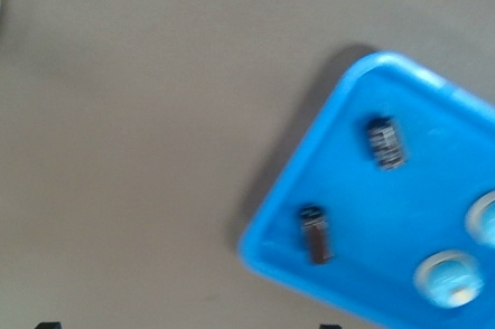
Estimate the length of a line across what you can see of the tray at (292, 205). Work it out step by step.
Actual span ≈ 27.0 cm
Edge pixels: (366, 318), (488, 103)
Apparent span = √((488 - 366)² + (318 - 103)²) = 247 px
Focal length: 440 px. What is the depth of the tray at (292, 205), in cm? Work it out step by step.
Depth = focal length · actual span / apparent span = 440 · 27.0 / 247 = 48.1 cm
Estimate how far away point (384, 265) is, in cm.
51.4
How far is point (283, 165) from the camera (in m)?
0.462
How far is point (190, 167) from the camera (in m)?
0.464
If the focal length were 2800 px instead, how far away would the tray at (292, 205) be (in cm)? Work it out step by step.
Depth = focal length · actual span / apparent span = 2800 · 27.0 / 247 = 306.1 cm
